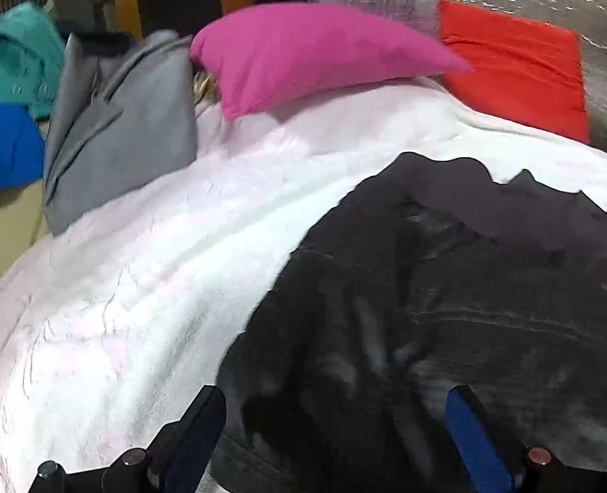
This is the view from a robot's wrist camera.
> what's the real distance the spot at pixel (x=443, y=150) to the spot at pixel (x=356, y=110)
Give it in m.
0.130
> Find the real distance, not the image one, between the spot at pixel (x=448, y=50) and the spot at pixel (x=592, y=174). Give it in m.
0.302
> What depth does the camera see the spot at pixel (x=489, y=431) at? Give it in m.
0.067
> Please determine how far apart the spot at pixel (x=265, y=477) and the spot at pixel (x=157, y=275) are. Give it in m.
0.203
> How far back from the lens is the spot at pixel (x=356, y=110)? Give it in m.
0.424
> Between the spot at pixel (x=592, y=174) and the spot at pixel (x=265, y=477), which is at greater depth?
spot at pixel (x=592, y=174)
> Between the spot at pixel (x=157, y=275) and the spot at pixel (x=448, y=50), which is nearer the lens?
spot at pixel (x=157, y=275)
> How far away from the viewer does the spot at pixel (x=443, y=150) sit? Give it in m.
0.399
